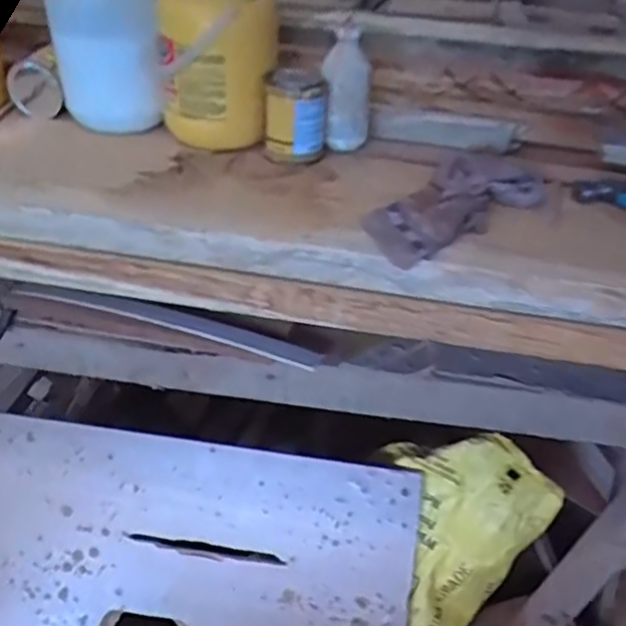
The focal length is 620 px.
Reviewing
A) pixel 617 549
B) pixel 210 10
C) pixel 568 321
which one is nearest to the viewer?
pixel 568 321

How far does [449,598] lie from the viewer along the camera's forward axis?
110.1 centimetres

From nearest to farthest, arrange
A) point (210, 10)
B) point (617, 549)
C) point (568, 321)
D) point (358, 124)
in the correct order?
1. point (568, 321)
2. point (210, 10)
3. point (358, 124)
4. point (617, 549)

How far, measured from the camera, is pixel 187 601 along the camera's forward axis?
110.6 cm

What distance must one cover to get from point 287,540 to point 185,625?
237 mm

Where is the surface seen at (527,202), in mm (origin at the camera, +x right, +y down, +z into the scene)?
(271, -141, 787)

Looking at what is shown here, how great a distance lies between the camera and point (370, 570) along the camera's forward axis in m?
1.089

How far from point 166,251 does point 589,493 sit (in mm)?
1075

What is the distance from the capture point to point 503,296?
653mm

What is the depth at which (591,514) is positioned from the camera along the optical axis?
133.9 cm

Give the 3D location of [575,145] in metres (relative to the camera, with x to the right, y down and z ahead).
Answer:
(0.411, -0.262, 0.973)

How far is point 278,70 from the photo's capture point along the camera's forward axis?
0.800 metres

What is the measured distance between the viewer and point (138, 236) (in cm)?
70.3

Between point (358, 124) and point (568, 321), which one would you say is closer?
point (568, 321)

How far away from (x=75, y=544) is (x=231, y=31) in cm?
90.6

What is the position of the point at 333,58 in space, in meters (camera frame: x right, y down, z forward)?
(0.028, -0.341, 0.831)

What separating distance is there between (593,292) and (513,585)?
94.9 centimetres

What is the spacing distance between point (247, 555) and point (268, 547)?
4.1 centimetres

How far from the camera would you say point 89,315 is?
894mm

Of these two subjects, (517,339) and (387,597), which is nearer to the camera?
(517,339)

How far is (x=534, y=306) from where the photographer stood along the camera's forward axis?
65.5 cm

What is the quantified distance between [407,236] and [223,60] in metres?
0.342

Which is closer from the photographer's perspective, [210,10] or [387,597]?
[210,10]
